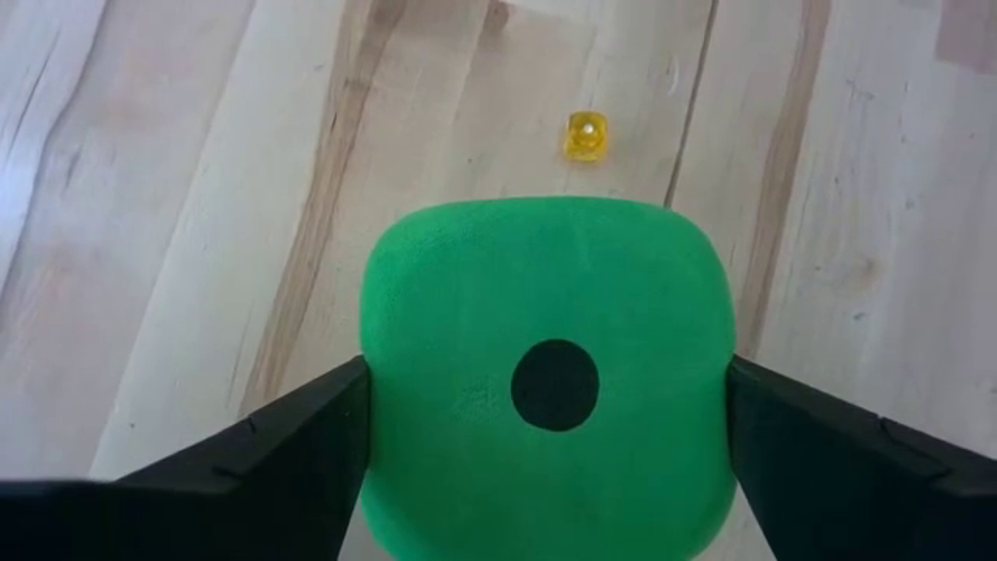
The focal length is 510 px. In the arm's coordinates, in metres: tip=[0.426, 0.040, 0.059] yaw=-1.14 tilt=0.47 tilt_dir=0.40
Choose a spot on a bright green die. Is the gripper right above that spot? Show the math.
Bright green die: at (546, 388)
Where the gripper would land: (549, 372)
Offset right in the image ≈ -0.001 m
Offset up in the image ≈ -0.003 m
Image right, in the arm's axes = (cos(yaw), sin(yaw)) = (cos(-1.14), sin(-1.14)) = (0.418, -0.909)
Image up, in the arm's axes = (-sin(yaw), cos(yaw)) = (0.909, 0.418)
Move = offset right · image right + offset up · image up = -0.001 · (0.418, -0.909) + (-0.003) · (0.909, 0.418) = (-0.003, 0.000) m
Target = tip + move = (0.426, 0.040) + (-0.003, 0.000) = (0.423, 0.040) m
Distance to move = √((-0.003)² + 0.000²) = 0.003 m
Lined up (within 0.02 m)? 0.003 < 0.02, so yes
